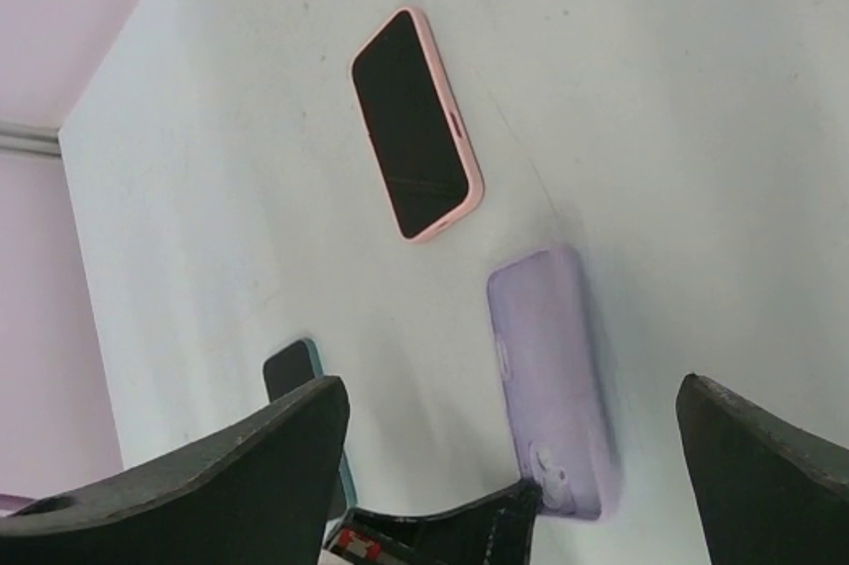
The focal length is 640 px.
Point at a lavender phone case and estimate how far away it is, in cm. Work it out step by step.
Pixel: (535, 295)
Opposite edges: (528, 256), (576, 517)
Size in the image = √((576 − 528)² + (517 − 256)²) = 265 px
True size ≈ 15.6 cm
Distance = focal length × true size / size in the image = 640 × 15.6 / 265 = 37.7 cm
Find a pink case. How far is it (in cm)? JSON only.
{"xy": [452, 117], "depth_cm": 39.9}
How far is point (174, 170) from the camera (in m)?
0.642
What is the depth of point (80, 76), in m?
0.752
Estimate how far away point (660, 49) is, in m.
0.323
